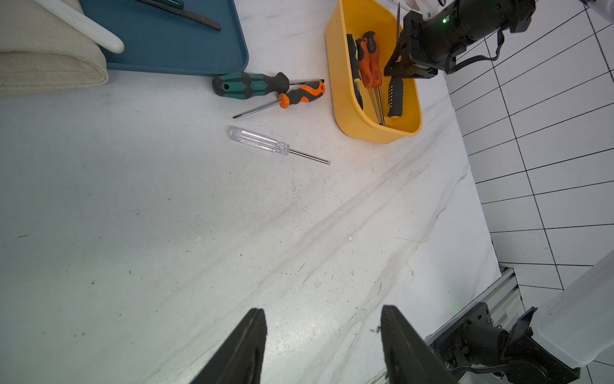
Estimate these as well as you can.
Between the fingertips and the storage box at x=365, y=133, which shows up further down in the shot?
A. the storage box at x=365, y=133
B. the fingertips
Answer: B.
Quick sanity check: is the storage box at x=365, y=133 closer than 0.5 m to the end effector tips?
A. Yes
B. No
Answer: A.
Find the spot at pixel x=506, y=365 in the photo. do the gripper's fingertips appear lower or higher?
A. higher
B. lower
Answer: A.
